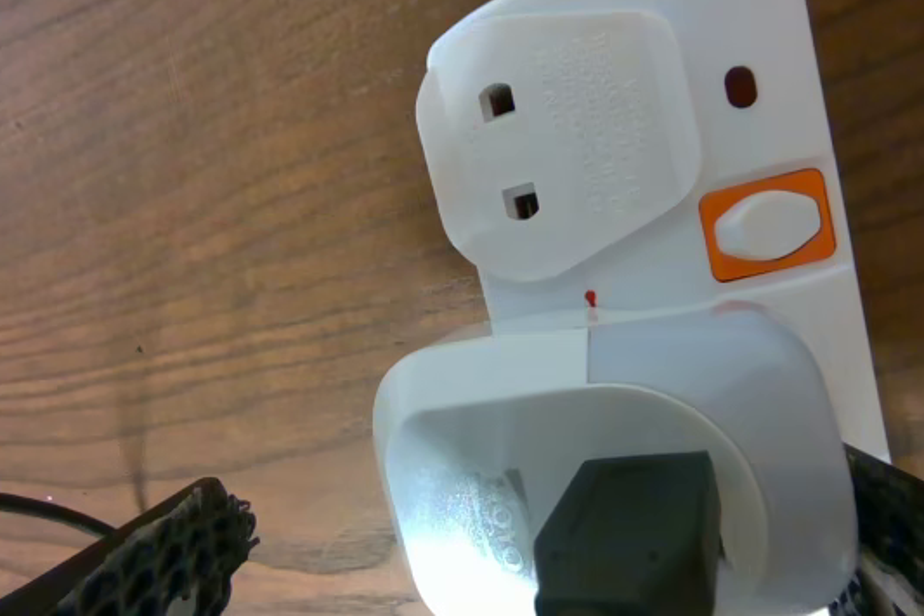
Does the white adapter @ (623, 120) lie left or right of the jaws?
right

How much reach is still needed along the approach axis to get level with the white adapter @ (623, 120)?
roughly 26 mm

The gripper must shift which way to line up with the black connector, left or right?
right

